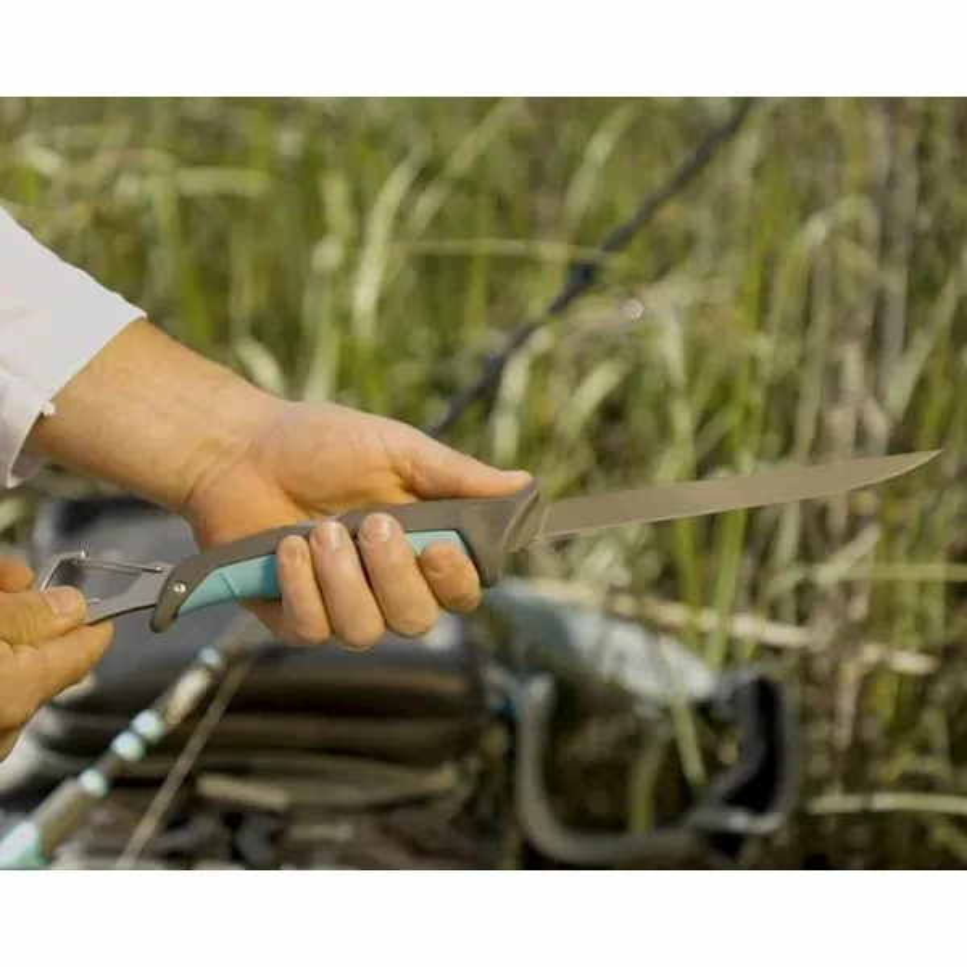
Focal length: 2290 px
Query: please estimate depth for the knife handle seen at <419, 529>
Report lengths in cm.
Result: 91.6 cm
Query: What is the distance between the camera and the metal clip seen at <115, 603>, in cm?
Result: 92.8 cm
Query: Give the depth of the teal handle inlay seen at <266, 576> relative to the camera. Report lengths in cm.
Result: 92.5 cm
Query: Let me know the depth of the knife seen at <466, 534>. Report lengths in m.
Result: 0.912 m
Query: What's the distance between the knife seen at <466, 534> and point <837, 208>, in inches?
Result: 18.6 in
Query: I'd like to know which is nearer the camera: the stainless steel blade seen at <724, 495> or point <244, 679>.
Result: the stainless steel blade seen at <724, 495>
